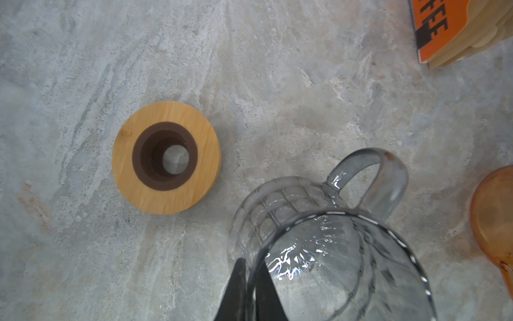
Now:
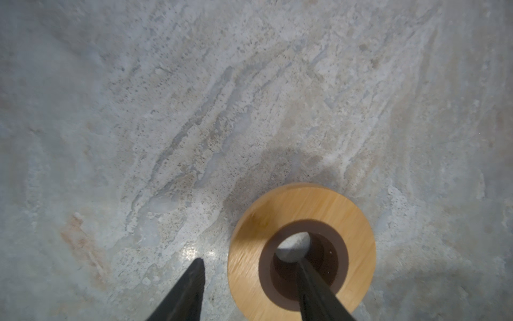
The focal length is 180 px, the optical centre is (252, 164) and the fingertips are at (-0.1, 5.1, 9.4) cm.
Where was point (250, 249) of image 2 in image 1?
[125, 153]
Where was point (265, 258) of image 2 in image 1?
[135, 156]
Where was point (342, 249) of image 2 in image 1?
[188, 136]
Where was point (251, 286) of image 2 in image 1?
[131, 180]
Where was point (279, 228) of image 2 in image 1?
[140, 133]
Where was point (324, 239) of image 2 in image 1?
[176, 134]
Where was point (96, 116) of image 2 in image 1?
[35, 116]
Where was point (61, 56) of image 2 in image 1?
[13, 90]
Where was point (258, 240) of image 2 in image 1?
[128, 146]
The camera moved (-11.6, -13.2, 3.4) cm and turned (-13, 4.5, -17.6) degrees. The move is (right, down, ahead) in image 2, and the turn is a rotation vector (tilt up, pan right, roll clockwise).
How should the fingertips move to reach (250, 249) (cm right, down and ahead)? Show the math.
Match in image 1: (125, 153)
Lens distortion: small
Corrected for the turn = (125, 153) rotated by (13, -4.5, 17.6) degrees = (110, 63)
Disparity in y = 63 - 249 = -186 px
Pixels from centre = 63 - 164 = -101 px
Depth = (focal length · move down - pixels from centre · move ahead) / disparity = (180 · (-13.2) - (-101) · 3.4) / (-186) = (-2376 - (-343.4)) / (-186) = -2032.6 / (-186) = 10.9 cm
Right of the camera ≈ -0.1 cm
Down from the camera ≈ 4.9 cm
From the fingertips = (right, down, depth) - fingertips = (-0.1, 4.9, 10.9) - (-0.1, 5.1, 9.4) = (0.0, -0.2, 1.5) cm
Between the fingers? no
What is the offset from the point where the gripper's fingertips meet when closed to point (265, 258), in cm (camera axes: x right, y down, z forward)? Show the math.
Match in image 1: (135, 156)
Lens distortion: small
Corrected for the turn = (135, 156) rotated by (13, -4.5, 17.6) degrees = (121, 70)
Disparity in y = 70 - 258 = -188 px
Pixels from centre = 70 - 164 = -94 px
Depth = (focal length · move down - pixels from centre · move ahead) / disparity = (180 · (-13.2) - (-94) · 3.4) / (-188) = (-2376 - (-319.6)) / (-188) = -2056.4 / (-188) = 10.9 cm
Right of the camera ≈ 0.8 cm
Down from the camera ≈ 5.3 cm
From the fingertips = (right, down, depth) - fingertips = (0.8, 5.3, 10.9) - (-0.1, 5.1, 9.4) = (0.9, 0.2, 1.5) cm
Between the fingers? maybe
